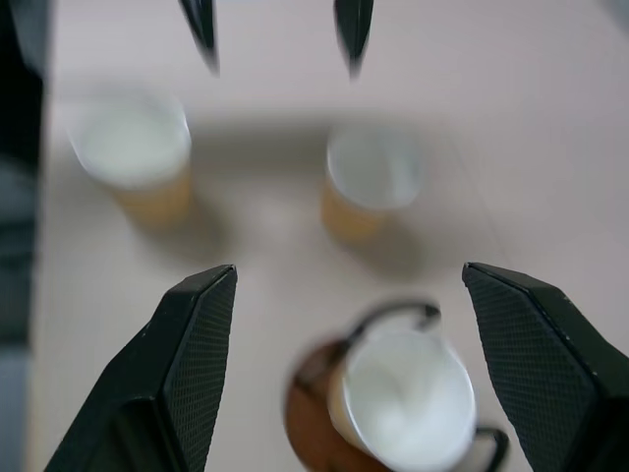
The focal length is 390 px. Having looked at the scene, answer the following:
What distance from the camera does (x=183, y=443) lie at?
0.210 feet

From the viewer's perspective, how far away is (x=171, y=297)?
0.077 meters

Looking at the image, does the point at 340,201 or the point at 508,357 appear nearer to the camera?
the point at 508,357

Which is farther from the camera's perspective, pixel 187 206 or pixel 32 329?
pixel 187 206

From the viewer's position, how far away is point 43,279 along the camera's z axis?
0.297 meters

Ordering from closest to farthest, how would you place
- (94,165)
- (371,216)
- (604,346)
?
(604,346) → (94,165) → (371,216)

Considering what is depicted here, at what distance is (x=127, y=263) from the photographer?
0.311 meters

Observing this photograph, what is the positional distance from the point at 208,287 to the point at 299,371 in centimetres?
22.9

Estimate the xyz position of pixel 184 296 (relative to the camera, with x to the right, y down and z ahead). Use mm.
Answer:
(-25, 12, 77)

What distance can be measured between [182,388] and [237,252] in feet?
0.887

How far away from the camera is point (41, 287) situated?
29.4cm

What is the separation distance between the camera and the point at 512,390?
0.081 metres

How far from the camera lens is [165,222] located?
1.081ft

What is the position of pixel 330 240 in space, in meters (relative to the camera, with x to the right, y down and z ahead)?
(0.020, 0.004, 0.350)

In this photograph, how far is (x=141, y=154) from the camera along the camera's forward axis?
27.1 centimetres

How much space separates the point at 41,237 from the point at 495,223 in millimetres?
415

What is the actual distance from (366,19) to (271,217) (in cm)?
19.1

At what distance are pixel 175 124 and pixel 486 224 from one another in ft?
1.002

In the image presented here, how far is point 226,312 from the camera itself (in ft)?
0.310

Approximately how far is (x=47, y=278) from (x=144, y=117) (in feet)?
0.480

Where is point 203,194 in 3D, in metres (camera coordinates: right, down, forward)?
(-0.094, -0.037, 0.348)

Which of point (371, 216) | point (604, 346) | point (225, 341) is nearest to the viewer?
point (604, 346)

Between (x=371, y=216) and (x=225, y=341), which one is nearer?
(x=225, y=341)
